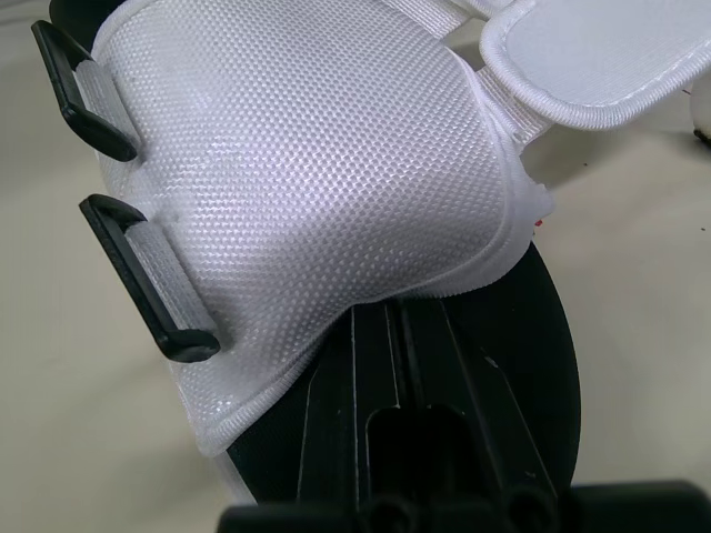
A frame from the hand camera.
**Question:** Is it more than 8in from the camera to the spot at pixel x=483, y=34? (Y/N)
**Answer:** N

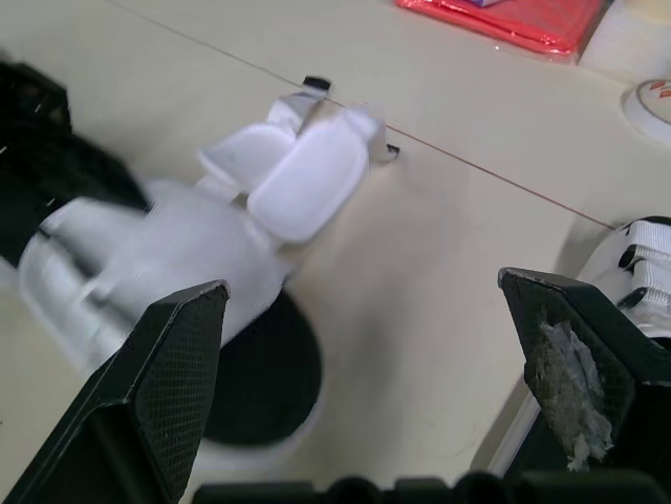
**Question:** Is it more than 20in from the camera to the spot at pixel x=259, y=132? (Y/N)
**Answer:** N

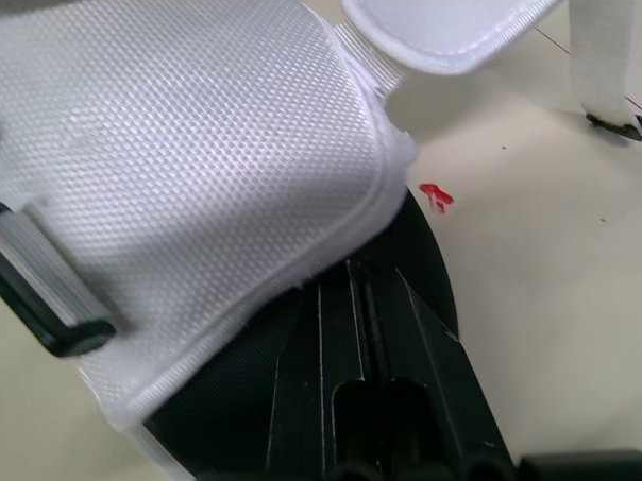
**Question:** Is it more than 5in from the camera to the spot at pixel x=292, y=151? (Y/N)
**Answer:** N

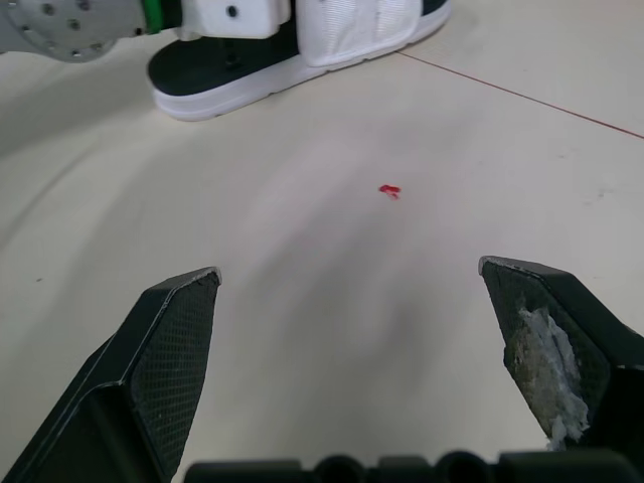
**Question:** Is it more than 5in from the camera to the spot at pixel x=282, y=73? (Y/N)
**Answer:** Y

